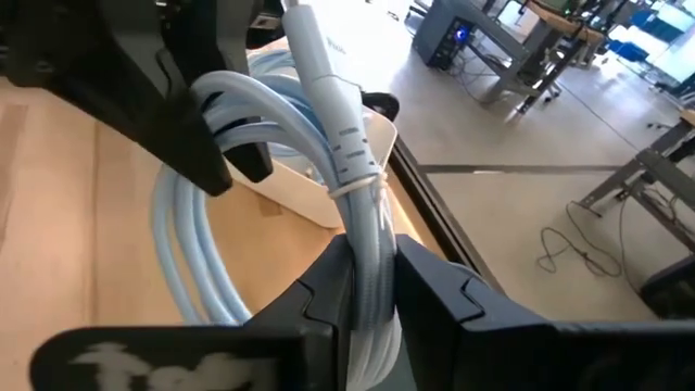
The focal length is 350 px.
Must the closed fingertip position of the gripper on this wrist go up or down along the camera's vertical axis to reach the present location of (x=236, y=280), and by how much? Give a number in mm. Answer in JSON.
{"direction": "down", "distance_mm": 57}

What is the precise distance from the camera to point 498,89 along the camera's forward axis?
319.3 centimetres

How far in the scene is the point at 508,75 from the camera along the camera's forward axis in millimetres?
3118

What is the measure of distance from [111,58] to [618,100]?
587.6 cm

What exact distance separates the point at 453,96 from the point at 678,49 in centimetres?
344.7

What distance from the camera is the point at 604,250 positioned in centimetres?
231.7

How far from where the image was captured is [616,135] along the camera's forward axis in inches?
158.37

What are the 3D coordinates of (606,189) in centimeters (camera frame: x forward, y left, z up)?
(260.2, -193.6, 3.5)

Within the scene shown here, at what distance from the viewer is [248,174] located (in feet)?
0.467

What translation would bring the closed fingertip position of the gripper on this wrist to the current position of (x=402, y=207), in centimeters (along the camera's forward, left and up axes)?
(35.0, -6.2, 0.1)

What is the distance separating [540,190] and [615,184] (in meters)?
0.572

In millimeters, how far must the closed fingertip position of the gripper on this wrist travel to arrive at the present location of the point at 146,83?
93

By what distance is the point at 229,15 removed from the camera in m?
0.139

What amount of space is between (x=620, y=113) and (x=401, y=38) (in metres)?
2.862

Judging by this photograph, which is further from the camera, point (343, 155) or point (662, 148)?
point (662, 148)

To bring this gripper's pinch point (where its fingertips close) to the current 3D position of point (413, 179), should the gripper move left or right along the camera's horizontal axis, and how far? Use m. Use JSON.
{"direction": "right", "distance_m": 0.081}

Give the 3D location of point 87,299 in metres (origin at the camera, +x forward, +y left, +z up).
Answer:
(0.254, 0.188, -0.076)

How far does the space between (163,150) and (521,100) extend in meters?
3.979

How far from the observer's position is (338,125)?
0.088 metres

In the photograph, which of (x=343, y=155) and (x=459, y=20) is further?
(x=459, y=20)

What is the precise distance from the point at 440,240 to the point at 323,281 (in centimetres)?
38.8

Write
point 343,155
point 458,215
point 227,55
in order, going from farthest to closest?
point 458,215 → point 227,55 → point 343,155

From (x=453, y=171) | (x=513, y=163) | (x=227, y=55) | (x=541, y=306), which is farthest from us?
(x=513, y=163)

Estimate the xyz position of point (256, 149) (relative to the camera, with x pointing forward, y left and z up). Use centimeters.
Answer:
(13.5, 3.4, 1.7)

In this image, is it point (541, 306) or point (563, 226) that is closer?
point (541, 306)

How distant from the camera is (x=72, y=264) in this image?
0.265 m

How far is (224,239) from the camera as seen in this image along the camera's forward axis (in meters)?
0.330
